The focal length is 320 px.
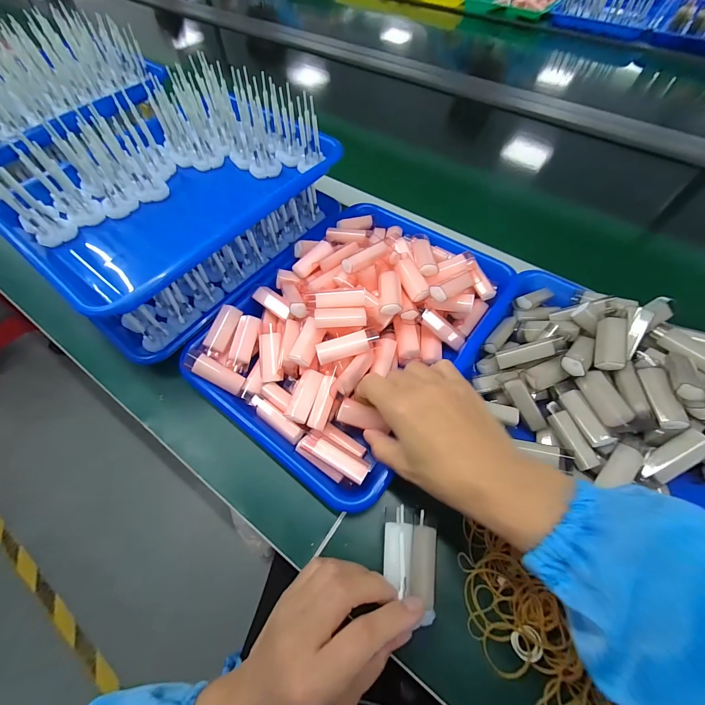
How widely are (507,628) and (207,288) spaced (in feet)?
1.395

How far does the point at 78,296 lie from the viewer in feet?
0.920

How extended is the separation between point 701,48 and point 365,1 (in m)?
0.906

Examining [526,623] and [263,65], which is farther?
[263,65]

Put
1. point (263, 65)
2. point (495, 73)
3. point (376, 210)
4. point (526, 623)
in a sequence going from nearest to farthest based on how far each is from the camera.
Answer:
point (526, 623) < point (376, 210) < point (495, 73) < point (263, 65)

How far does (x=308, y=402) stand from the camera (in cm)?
30.0

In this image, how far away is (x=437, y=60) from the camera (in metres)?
1.289

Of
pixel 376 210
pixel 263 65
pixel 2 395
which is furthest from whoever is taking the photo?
pixel 263 65

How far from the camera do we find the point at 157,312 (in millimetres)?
382

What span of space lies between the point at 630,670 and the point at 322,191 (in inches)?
20.58

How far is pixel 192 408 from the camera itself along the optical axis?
1.127 feet

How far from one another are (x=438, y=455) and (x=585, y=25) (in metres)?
1.172

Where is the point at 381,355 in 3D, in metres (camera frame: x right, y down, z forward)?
(0.029, 0.003, 0.321)

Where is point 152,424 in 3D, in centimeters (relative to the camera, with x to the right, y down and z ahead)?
(-20.3, 7.3, 32.6)

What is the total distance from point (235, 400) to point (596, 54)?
123.0 cm

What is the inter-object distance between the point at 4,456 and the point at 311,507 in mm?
1380

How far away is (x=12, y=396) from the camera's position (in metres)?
1.124

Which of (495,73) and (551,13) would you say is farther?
(495,73)

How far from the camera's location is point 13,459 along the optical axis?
109.9cm

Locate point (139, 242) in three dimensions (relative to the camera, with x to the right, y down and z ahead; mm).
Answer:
(-250, -130, 376)

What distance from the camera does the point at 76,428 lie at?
1.267 meters

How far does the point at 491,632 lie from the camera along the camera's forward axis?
24.0cm

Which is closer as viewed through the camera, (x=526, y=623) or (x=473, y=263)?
(x=526, y=623)
